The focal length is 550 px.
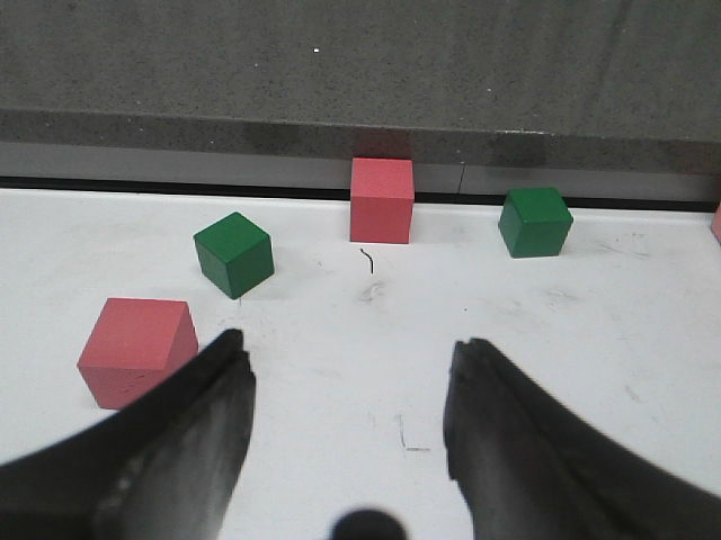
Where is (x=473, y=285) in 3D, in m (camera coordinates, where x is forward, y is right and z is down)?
(0.517, 0.105, 0.038)

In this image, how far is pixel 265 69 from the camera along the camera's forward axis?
60.4 cm

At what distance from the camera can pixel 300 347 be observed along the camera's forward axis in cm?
46.2

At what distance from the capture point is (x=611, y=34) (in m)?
0.695

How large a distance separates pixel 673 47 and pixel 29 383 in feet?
2.501

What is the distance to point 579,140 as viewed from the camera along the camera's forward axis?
0.534 m

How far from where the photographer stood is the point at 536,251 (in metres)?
0.538

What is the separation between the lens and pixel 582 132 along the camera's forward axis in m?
0.534

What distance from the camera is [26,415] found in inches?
16.17

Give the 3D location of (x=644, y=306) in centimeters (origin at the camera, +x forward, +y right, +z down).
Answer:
(50.6, 25.8, 5.6)

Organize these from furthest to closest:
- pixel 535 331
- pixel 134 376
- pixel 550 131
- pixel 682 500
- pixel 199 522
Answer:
pixel 550 131 > pixel 535 331 > pixel 134 376 > pixel 199 522 > pixel 682 500

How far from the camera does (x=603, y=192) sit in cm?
59.7

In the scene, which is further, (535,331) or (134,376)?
(535,331)

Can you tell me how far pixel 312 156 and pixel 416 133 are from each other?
107 mm

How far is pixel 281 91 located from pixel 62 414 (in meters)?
0.353

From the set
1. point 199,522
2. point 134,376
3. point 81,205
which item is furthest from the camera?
point 81,205

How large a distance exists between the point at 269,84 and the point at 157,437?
545mm

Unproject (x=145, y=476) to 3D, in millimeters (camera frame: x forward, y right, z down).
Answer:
(68, -26, 28)

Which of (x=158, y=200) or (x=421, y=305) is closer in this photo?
(x=421, y=305)

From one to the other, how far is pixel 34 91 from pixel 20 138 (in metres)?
0.049

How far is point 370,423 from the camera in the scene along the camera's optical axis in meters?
0.414

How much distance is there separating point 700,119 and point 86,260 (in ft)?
2.019

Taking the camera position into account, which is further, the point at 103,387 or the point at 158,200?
the point at 158,200
